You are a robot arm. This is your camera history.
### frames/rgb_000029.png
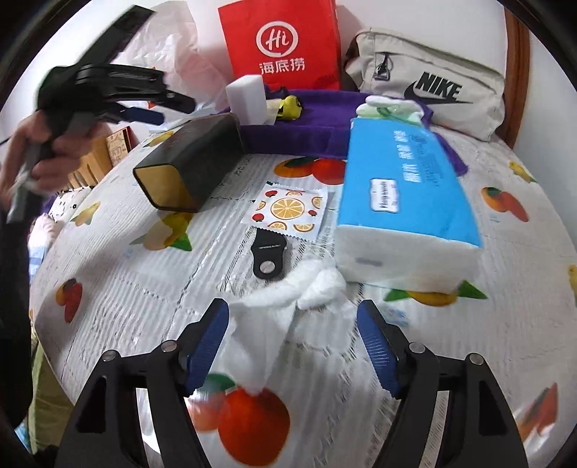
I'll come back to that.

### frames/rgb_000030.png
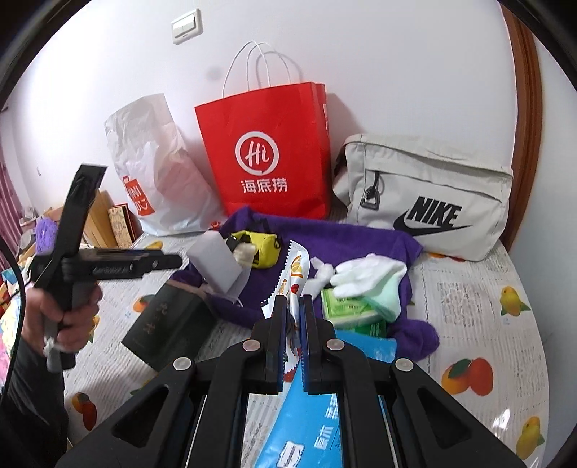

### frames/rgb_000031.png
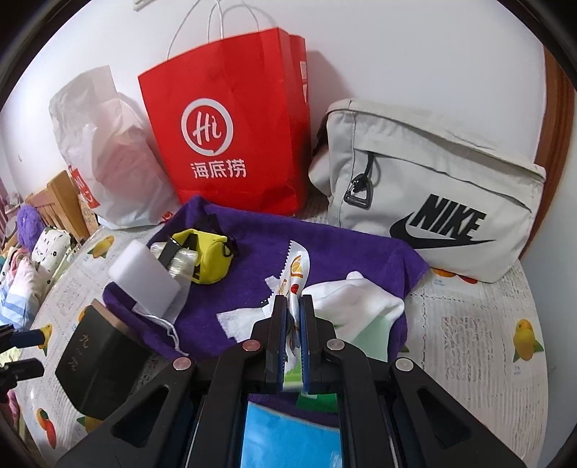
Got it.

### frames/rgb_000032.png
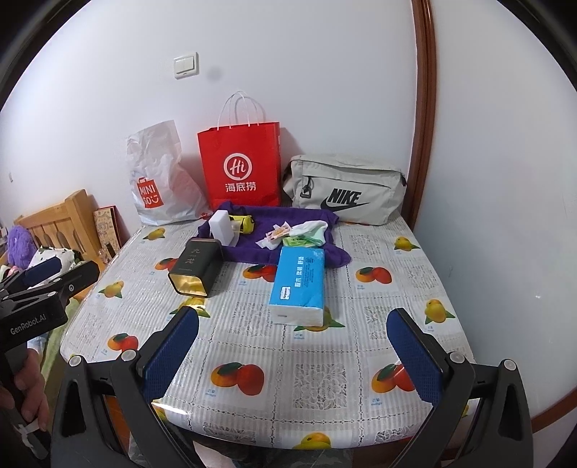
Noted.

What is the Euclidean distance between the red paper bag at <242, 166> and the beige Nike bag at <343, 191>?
~0.300 metres
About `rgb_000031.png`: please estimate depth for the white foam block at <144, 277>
~0.180 metres
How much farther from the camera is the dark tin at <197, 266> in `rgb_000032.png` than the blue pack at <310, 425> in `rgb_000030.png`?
0.271 metres
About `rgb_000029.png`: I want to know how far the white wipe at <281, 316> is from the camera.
~0.136 metres
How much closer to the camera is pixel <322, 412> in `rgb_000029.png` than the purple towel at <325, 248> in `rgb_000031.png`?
0.180 metres
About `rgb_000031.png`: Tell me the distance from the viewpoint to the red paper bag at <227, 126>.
~0.244 metres
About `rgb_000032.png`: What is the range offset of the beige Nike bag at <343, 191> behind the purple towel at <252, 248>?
~0.118 metres
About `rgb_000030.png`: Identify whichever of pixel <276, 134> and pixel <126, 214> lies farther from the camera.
pixel <126, 214>
